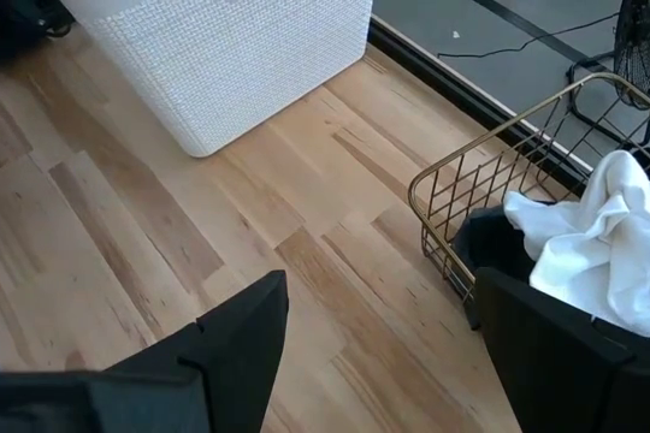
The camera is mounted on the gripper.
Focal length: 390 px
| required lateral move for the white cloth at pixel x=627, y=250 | right |
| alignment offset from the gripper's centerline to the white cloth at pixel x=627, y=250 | right: 177 mm, down: 58 mm |
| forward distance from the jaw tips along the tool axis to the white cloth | 141 mm |
